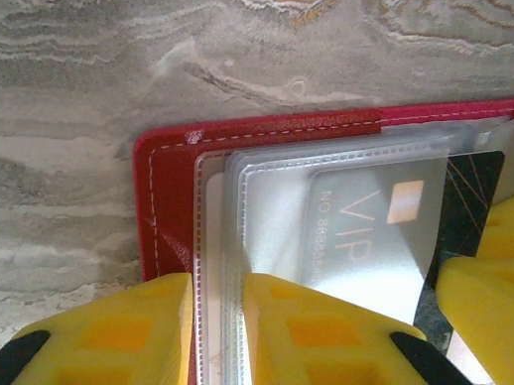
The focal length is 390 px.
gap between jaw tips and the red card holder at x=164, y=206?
Close to 2.6 cm.
